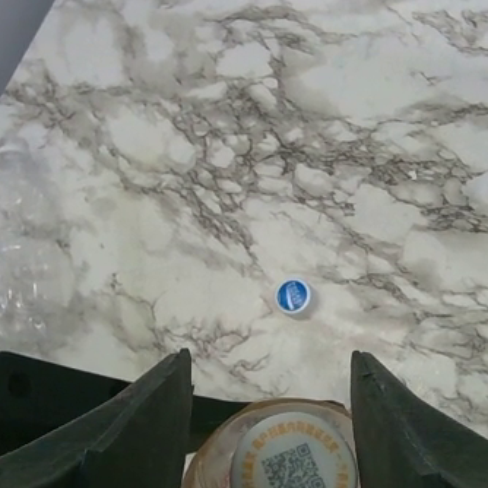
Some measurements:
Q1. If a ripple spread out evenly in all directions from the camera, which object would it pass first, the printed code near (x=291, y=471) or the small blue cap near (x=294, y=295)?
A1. the printed code

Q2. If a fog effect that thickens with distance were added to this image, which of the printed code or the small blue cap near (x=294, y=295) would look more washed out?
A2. the small blue cap

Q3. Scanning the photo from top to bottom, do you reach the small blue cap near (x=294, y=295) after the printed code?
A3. no

